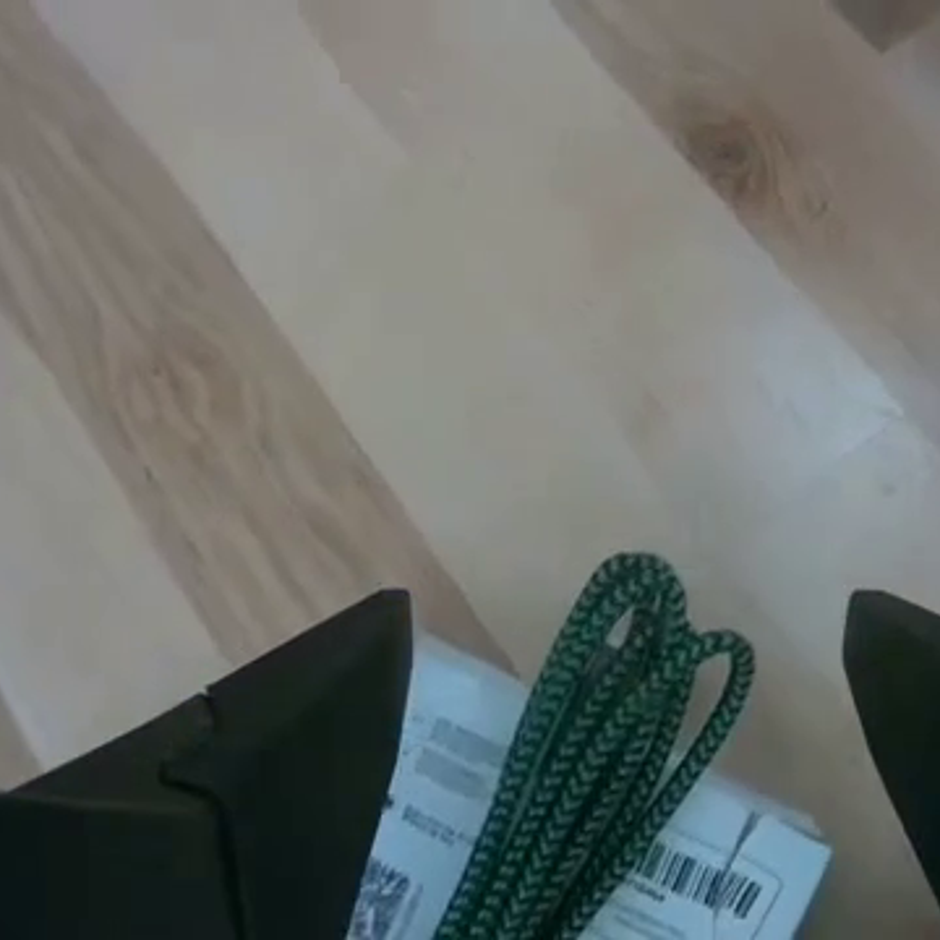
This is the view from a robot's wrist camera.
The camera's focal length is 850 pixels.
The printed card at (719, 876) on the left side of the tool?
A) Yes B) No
B

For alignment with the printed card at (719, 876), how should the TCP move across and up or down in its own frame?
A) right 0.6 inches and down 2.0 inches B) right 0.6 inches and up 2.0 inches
A

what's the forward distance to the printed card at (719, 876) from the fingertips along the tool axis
0.3 inches

